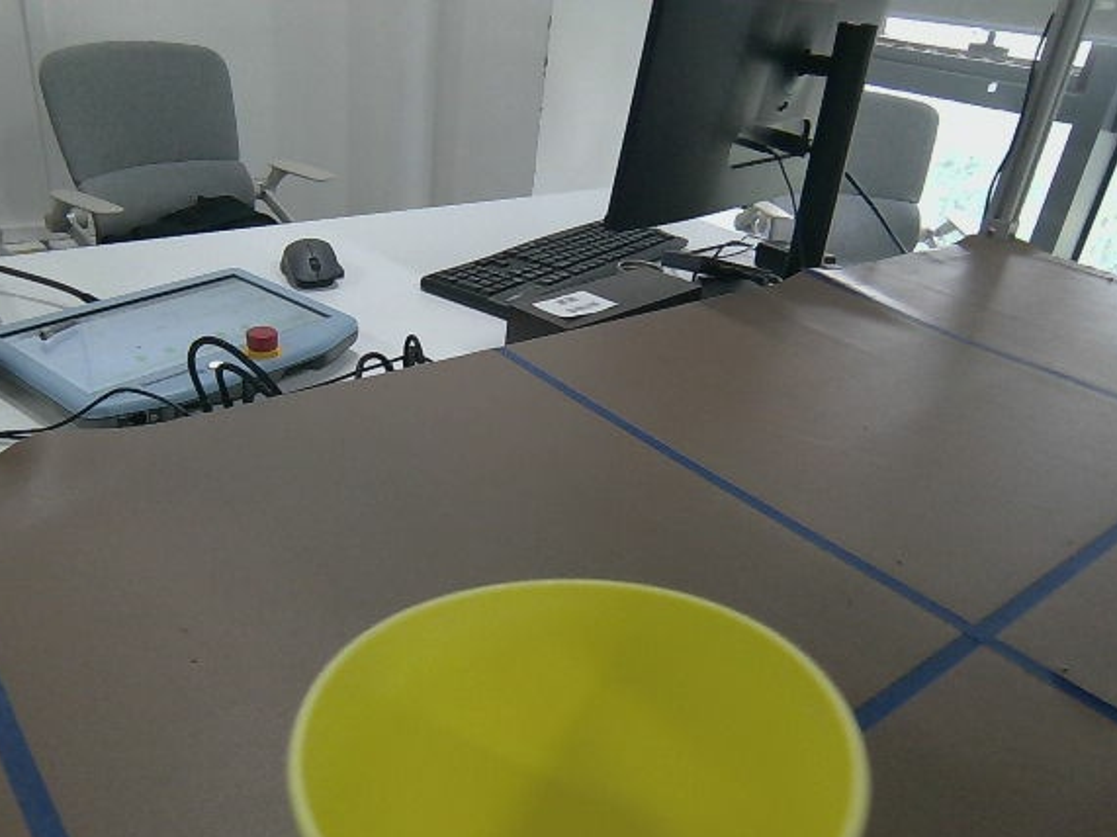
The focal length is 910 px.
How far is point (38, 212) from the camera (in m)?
2.283
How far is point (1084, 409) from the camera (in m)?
0.711
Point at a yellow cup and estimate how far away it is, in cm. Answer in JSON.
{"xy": [542, 757], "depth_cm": 15.8}
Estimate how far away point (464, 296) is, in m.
1.070
